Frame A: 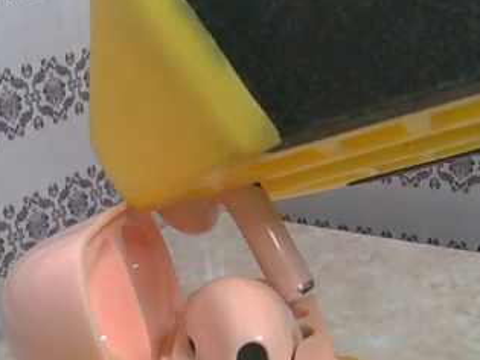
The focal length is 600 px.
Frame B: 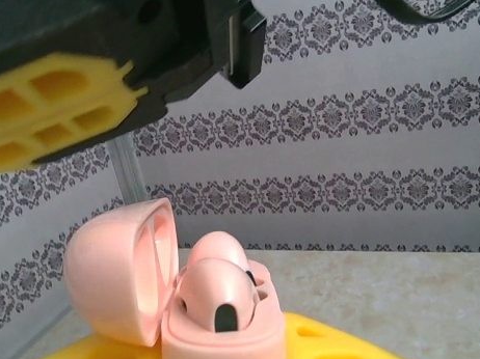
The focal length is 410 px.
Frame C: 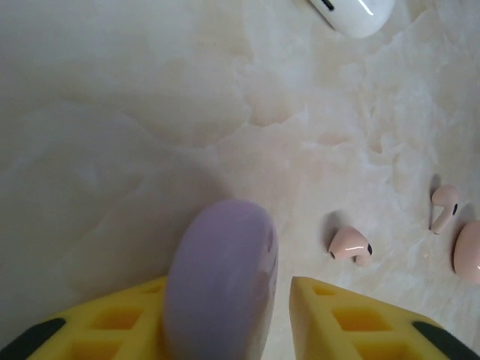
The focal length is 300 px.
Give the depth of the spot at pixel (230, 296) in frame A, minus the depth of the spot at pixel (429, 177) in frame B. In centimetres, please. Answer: -57.5 centimetres
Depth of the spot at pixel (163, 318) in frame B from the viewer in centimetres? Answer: 6.5 centimetres
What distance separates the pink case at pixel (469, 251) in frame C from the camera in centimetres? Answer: 21.1 centimetres
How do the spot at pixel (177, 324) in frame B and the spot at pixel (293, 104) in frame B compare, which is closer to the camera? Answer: the spot at pixel (177, 324) in frame B
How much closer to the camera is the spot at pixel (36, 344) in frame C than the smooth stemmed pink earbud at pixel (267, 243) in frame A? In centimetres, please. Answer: 3.3 centimetres
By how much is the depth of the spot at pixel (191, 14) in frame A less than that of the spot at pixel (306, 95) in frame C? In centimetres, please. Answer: 5.6 centimetres
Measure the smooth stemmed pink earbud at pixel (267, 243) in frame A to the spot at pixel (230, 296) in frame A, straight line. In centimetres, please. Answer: 2.2 centimetres
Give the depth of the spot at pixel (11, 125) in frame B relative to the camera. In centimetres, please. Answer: 8.2 centimetres
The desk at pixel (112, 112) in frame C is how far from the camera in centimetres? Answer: 7.9 centimetres
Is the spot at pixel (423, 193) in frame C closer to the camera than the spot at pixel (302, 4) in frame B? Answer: yes
